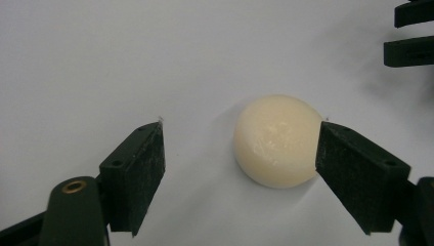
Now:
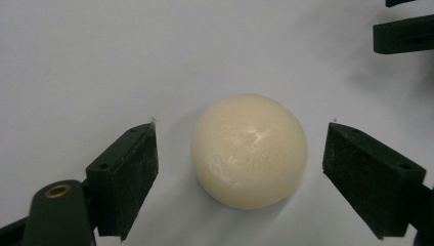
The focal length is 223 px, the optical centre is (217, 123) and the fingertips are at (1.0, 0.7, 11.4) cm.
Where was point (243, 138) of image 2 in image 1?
[278, 128]
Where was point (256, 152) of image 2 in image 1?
[289, 139]
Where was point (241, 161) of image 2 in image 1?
[278, 145]
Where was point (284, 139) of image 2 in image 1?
[310, 131]
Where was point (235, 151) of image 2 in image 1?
[273, 137]
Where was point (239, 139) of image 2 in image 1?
[275, 129]
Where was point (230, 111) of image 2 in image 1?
[267, 107]
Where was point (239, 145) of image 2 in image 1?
[276, 133]
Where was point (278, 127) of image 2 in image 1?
[305, 121]
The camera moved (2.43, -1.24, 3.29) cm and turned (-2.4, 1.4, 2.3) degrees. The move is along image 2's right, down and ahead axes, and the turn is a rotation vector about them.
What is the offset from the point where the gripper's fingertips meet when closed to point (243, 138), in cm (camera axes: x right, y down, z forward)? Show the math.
Same point in image 1: (278, 128)
Lens distortion: small
With the camera's turn undone = (278, 128) rotated by (2.4, -1.4, -2.3) degrees = (272, 116)
Shift in x = 272 − 243 = 29 px
Pixels from centre = 272 − 217 = 55 px
Depth = (focal length × move right − pixels from centre × move ahead) ÷ shift = (223 × 2.43 − 55 × 3.29) ÷ 29 = (541.89 − 180.95) ÷ 29 = 360.94 ÷ 29 = 12.4 cm
Right of the camera = (x − centre x) × depth ÷ focal length = (243 − 217) × 12.4 ÷ 223 = 1.4 cm
Down from the camera = (y − centre y) × depth ÷ focal length = (138 − 123) × 12.4 ÷ 223 = 0.8 cm
Offset = (right, down, depth) − fingertips = (1.4, 0.8, 12.4) − (1.0, 0.7, 11.4) = (0.4, 0.1, 1.0) cm
If I closed now, would that point be between the fingertips? maybe
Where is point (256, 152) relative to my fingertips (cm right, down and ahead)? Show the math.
Same point in image 1: (289, 139)
Lens distortion: small
With the camera's turn undone = (289, 139) rotated by (2.4, -1.4, -2.3) degrees = (283, 127)
Shift in x = 283 − 256 = 27 px
Pixels from centre = 283 − 217 = 66 px
Depth = (focal length × move right − pixels from centre × move ahead) ÷ shift = (223 × 2.43 − 66 × 3.29) ÷ 27 = (541.89 − 217.14) ÷ 27 = 324.75 ÷ 27 = 12.0 cm
Right of the camera = (x − centre x) × depth ÷ focal length = (256 − 217) × 12.0 ÷ 223 = 2.1 cm
Down from the camera = (y − centre y) × depth ÷ focal length = (152 − 123) × 12.0 ÷ 223 = 1.6 cm
Offset = (right, down, depth) − fingertips = (2.1, 1.6, 12.0) − (1.0, 0.7, 11.4) = (1.1, 0.9, 0.6) cm
If I closed now, would that point be between the fingertips? yes
